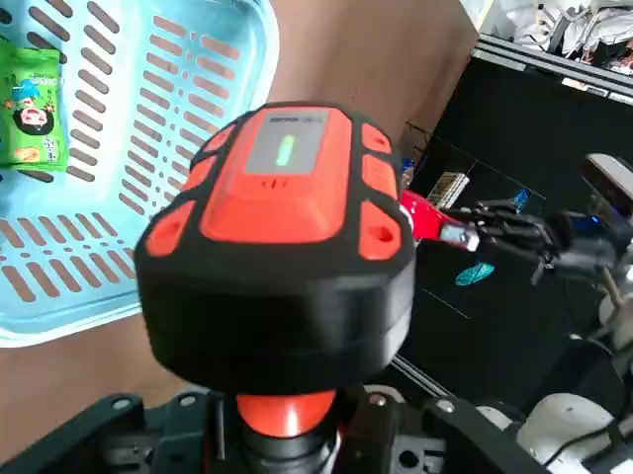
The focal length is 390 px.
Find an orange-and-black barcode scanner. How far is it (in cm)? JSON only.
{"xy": [275, 266], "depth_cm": 7.2}
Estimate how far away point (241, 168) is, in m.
0.095
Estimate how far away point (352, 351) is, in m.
0.075
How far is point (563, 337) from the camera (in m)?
1.152
